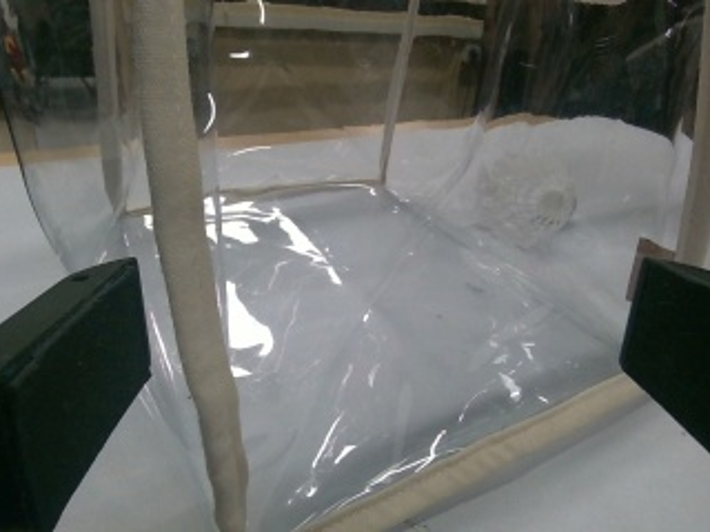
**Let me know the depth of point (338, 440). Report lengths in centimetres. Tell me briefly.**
It's 17.5 centimetres away.

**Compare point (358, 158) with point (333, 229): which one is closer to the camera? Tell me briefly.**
Point (333, 229) is closest.

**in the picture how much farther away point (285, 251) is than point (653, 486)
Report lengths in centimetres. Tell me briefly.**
I'd say 11.1 centimetres.

